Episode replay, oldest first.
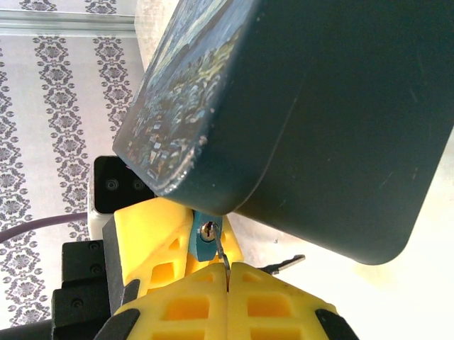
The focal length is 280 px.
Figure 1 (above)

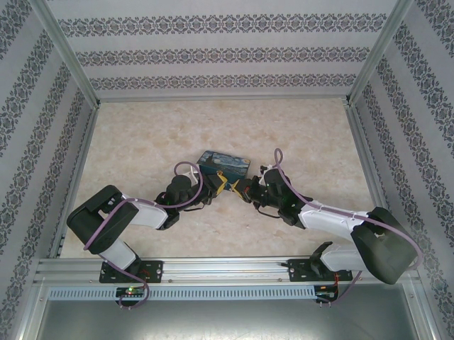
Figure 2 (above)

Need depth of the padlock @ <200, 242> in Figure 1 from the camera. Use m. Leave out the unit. 0.11
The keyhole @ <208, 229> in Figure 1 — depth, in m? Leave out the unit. 0.11
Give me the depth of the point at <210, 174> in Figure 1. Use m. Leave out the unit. 0.06
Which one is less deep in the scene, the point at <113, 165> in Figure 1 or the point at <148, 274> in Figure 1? point at <148, 274> in Figure 1
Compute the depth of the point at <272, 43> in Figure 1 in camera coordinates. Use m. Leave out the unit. 0.06
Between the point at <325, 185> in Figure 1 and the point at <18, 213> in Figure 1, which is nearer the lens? point at <325, 185> in Figure 1
